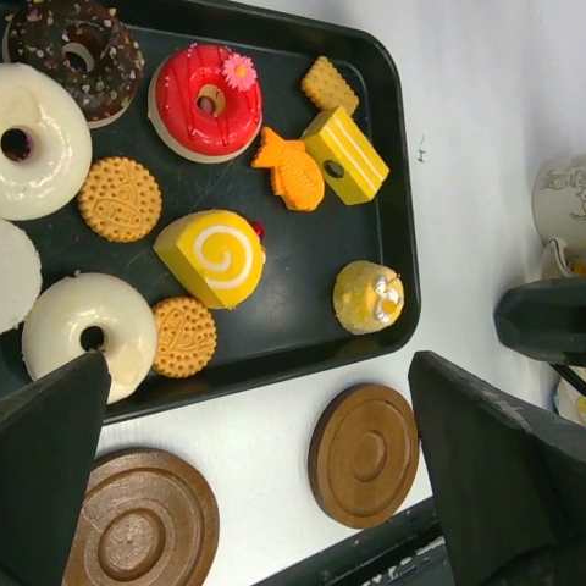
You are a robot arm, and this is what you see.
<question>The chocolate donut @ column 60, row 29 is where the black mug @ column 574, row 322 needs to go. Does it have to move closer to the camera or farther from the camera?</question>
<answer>closer</answer>
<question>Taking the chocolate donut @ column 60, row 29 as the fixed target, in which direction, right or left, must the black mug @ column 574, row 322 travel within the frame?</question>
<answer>left</answer>
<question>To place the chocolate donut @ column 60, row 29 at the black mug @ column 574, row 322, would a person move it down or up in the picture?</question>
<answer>down</answer>
